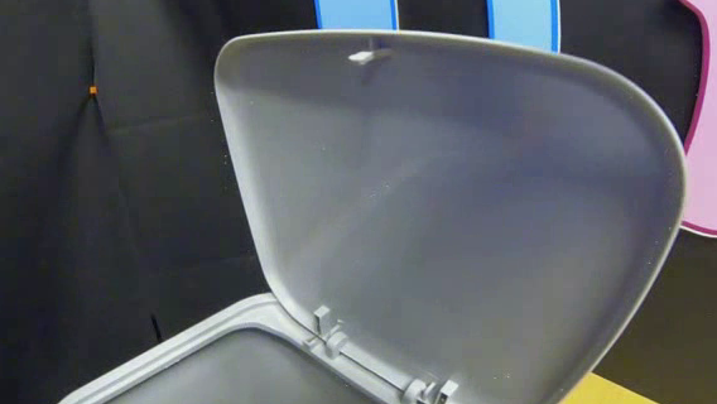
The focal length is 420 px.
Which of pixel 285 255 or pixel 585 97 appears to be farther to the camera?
pixel 285 255

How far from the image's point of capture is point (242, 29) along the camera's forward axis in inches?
18.69

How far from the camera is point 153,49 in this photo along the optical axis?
472 millimetres

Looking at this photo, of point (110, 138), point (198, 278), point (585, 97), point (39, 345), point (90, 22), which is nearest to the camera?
point (585, 97)

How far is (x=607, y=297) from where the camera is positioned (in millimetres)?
109

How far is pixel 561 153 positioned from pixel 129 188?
0.637 metres

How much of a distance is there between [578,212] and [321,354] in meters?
0.178

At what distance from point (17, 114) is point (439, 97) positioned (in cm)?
70.4

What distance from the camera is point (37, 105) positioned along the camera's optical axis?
482 millimetres

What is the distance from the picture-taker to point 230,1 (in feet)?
1.494

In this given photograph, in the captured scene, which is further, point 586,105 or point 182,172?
point 182,172

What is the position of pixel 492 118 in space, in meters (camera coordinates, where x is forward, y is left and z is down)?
(0.116, -0.041, -0.030)

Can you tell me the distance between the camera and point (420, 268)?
166mm

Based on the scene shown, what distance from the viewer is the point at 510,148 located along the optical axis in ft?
0.383

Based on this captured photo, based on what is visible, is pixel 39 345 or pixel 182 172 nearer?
pixel 182 172

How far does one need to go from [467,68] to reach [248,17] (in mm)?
452

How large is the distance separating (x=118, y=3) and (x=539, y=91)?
22.29 inches

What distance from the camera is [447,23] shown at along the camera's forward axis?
0.368 meters

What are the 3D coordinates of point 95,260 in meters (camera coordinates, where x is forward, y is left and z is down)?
(0.655, 0.510, 0.117)

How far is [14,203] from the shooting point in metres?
0.573

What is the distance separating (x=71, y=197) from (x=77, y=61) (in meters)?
0.283

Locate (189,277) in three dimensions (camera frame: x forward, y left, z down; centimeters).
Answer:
(68.5, 31.1, 15.4)

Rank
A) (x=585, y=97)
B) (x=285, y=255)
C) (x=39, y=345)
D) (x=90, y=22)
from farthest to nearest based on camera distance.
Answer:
(x=39, y=345), (x=90, y=22), (x=285, y=255), (x=585, y=97)
